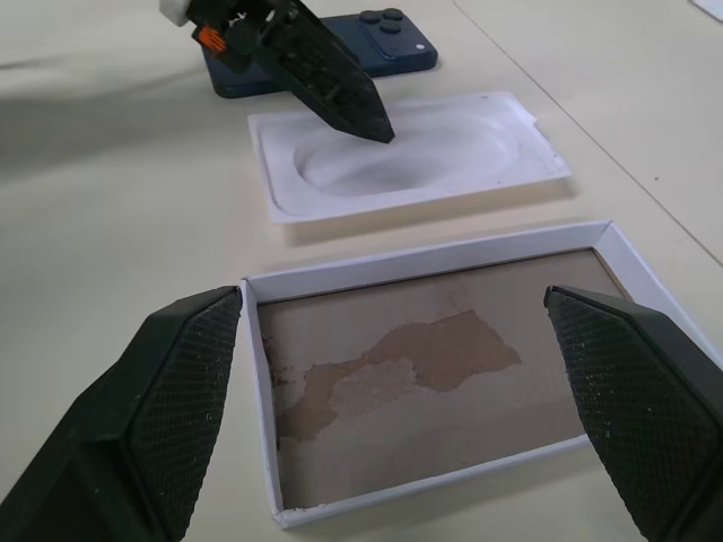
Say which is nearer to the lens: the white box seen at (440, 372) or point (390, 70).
white box seen at (440, 372)

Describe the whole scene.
A shallow box with white sides and a worn brown bottom sits open on a cream-coloured table, between two dark textured gripper jaws. Behind it is a white tray with an oval hollow, and a dark blue phone lies near the top. A black pointed tool with an orange part reaches in over the tray.

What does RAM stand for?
RAM stands for random-access memory.

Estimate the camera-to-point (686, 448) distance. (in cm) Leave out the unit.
6

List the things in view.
An open box, a white tray, a dark blue phone, dark gripper jaws and a black tool with an orange part.

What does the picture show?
A gripper's dark jaws reach toward a shallow open box on a pale table, with a white tray, a phone and another gripper-like tool beyond it.

